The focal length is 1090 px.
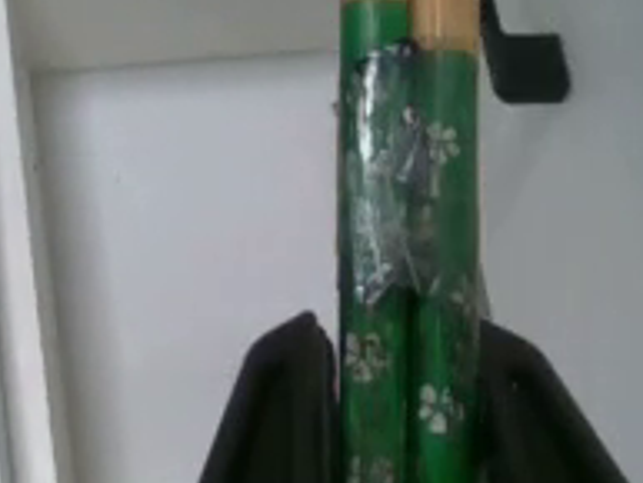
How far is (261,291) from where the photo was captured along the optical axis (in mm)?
627

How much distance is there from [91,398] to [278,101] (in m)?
0.21

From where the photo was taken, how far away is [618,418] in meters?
0.33

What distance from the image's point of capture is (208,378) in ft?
1.98

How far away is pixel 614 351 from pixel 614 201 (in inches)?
1.83

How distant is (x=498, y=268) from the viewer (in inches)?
16.98

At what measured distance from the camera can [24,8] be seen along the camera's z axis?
0.60 m

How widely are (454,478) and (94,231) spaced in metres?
0.55

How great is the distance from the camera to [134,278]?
0.62m

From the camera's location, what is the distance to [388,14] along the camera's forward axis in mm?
115

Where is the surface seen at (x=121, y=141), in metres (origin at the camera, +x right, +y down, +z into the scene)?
(-0.120, -0.057, 0.653)

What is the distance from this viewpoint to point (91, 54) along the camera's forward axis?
2.142 feet

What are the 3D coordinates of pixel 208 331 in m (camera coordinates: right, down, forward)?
(-0.066, 0.053, 0.615)

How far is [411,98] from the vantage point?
0.11m

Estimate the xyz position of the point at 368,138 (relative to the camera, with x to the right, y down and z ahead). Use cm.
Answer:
(0.5, -1.0, 11.3)
